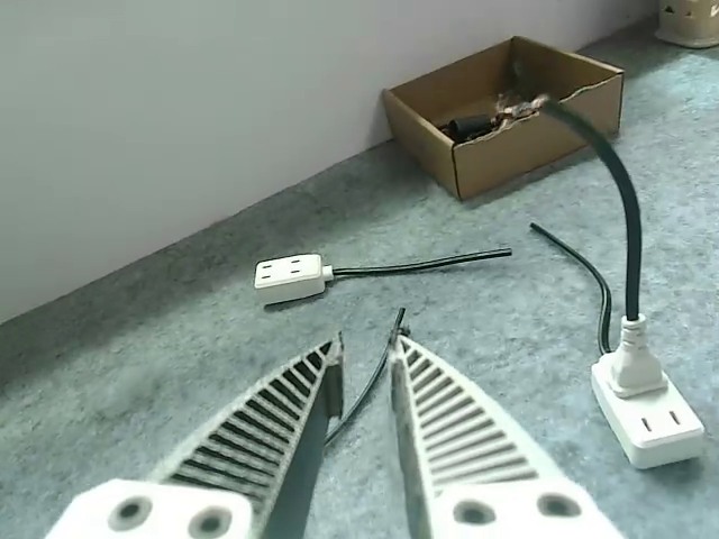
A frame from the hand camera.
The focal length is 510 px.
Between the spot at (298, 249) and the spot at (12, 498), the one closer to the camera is the spot at (12, 498).
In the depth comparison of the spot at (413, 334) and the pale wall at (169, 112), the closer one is the spot at (413, 334).
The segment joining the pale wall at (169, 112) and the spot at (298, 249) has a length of 158 mm.
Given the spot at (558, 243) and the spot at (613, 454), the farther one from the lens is the spot at (558, 243).
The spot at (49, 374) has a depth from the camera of 385 mm.
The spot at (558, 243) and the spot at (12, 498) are 377 mm apart.
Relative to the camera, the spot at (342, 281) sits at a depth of 373 mm.
